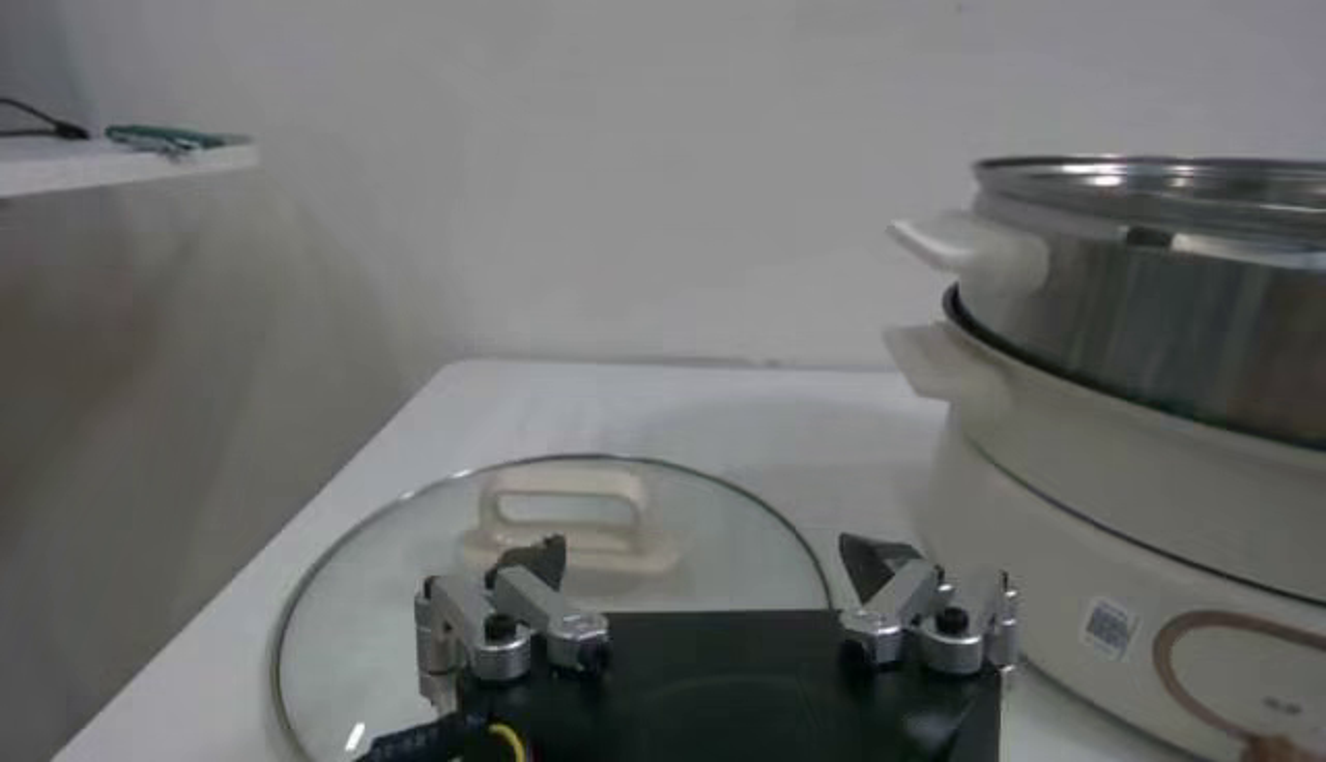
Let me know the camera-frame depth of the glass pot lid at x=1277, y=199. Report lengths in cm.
Roughly 39.9 centimetres from the viewpoint.
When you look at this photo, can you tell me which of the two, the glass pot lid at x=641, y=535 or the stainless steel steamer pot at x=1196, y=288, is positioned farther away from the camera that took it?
The glass pot lid sits farther back.
